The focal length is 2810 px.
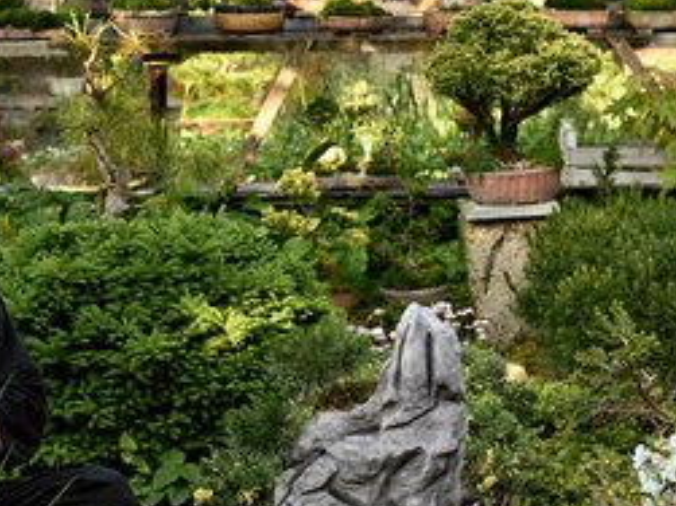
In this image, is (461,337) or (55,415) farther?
(461,337)

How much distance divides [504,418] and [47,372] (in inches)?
58.9

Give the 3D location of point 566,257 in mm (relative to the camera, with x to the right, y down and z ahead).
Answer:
(846, 15, 10382)

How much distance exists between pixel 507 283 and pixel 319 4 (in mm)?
1938

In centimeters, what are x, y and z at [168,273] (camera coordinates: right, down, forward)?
(-56, 7, 933)

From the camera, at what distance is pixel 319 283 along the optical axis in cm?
992

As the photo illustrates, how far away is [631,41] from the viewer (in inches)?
481

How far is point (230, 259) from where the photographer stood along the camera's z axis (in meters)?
9.66

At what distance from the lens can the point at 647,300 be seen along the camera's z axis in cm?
992

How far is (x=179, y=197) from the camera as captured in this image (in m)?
11.0

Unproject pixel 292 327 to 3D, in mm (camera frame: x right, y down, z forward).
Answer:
(-151, 244, 9256)

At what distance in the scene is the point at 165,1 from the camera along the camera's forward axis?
11.9 meters

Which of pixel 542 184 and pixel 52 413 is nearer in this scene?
pixel 52 413

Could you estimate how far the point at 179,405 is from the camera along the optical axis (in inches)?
357

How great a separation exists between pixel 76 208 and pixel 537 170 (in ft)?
6.02

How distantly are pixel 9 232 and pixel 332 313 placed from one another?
189cm

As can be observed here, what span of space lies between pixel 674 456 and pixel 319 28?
20.0ft

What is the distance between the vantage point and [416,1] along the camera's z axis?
1351 cm

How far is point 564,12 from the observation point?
12.1 metres

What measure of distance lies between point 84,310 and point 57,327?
5.3 inches

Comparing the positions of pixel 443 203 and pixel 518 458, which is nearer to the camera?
pixel 518 458
